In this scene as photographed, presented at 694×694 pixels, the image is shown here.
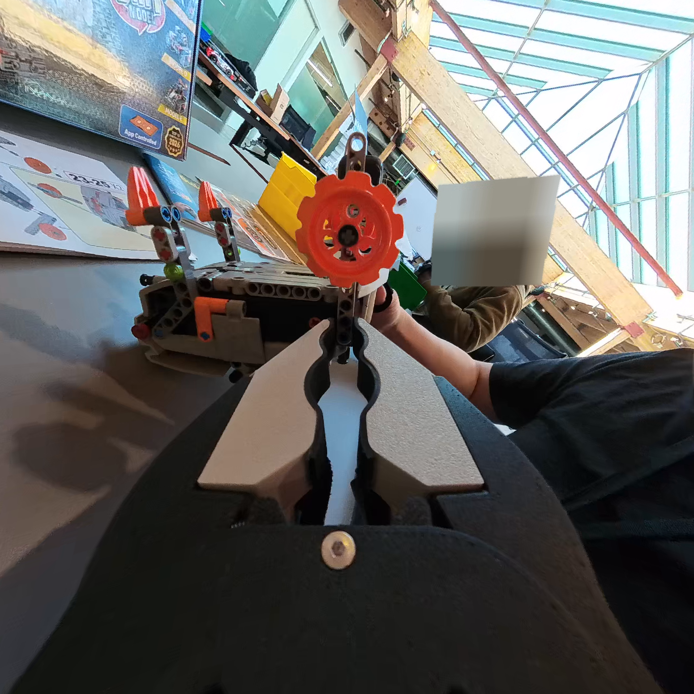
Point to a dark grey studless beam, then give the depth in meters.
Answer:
[345,319], 0.138 meters

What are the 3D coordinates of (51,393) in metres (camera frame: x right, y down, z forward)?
(-0.128, 0.020, 0.126)

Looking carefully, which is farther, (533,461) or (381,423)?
(533,461)

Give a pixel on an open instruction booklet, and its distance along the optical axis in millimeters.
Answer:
[67,210], 201 millimeters

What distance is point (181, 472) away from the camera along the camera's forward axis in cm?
6.7

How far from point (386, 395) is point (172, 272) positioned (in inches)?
4.60

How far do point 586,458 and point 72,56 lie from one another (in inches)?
21.27

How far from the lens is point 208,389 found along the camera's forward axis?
0.187 meters

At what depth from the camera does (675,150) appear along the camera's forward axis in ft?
15.364

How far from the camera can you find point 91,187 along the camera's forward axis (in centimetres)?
23.7

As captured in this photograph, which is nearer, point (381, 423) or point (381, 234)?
point (381, 423)

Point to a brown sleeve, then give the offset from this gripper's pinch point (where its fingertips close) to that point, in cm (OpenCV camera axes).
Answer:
[473,311], offset (45.2, -11.2, 88.7)

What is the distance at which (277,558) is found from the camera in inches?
1.94

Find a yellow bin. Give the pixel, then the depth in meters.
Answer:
(287, 195), 0.549 meters

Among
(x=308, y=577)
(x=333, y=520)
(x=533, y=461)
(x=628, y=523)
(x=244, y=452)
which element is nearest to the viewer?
(x=308, y=577)

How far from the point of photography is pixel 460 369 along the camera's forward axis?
17.31 inches

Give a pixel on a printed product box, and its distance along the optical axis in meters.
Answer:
[94, 64], 0.238 meters

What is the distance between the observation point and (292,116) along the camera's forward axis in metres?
4.632

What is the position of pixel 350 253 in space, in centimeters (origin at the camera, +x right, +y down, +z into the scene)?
(0.1, -3.9, 12.1)

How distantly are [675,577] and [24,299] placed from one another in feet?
1.345

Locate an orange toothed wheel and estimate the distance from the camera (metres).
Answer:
(349, 229), 0.114 metres

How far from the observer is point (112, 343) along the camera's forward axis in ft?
0.529
